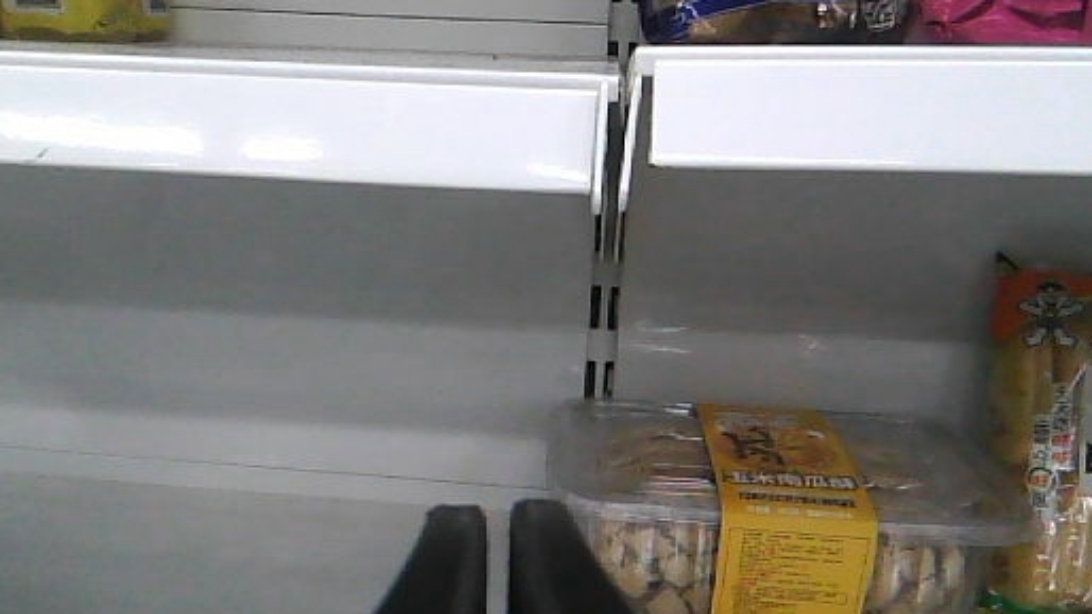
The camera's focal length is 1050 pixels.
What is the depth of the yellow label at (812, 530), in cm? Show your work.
True span ≈ 7.2 cm
Opposite edges: (720, 533), (875, 529)
Span in the image = √((875 - 720)² + (533 - 529)²) = 155 px
Depth = focal length · true span / span in the image = 1050 · 7.2 / 155 = 48.8 cm
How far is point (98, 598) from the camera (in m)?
0.592
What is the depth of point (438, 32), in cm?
62.6
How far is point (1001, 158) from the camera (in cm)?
26.1
